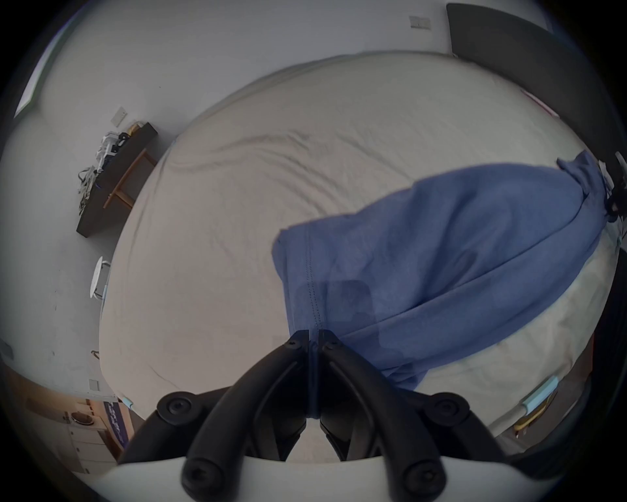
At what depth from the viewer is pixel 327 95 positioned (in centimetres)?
34.6

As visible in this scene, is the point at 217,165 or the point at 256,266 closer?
the point at 256,266

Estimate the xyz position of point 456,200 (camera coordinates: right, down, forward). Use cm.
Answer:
(13.0, -4.7, 13.3)

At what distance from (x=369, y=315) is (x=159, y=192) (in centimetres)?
60.2

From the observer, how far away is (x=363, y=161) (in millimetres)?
201

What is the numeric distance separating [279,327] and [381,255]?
10.3cm

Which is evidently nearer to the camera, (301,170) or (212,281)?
(212,281)

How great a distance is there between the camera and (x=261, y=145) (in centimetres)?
29.8

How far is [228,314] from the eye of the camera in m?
0.166

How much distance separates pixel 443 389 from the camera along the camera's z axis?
0.089 m

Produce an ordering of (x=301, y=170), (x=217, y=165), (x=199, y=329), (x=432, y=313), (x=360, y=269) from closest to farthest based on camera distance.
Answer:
(x=432, y=313) < (x=360, y=269) < (x=199, y=329) < (x=301, y=170) < (x=217, y=165)

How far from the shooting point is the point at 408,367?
0.099 m

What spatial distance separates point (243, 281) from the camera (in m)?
0.177

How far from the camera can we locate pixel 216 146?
0.382m

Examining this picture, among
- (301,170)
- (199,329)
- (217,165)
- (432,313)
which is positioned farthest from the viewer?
(217,165)

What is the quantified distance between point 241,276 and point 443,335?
184 mm

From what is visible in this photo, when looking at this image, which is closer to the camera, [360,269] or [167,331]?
[360,269]

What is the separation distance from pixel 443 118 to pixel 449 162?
0.447ft

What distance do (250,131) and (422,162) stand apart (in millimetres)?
369

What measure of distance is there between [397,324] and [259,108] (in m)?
0.630

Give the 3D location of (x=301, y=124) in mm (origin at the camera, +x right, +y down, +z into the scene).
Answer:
(-22, -239, 294)

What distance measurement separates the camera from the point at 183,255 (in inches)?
9.05

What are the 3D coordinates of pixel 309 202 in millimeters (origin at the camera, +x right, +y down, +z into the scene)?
(-4, -53, 196)
